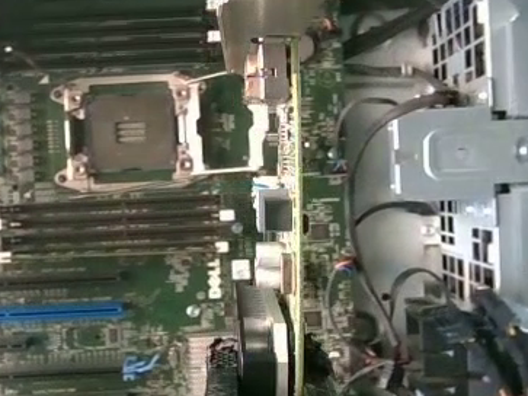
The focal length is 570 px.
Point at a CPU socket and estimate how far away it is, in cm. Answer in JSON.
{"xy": [131, 124], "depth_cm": 37.9}
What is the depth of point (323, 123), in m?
0.383
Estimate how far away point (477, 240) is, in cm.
33.3
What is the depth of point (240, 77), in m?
0.382
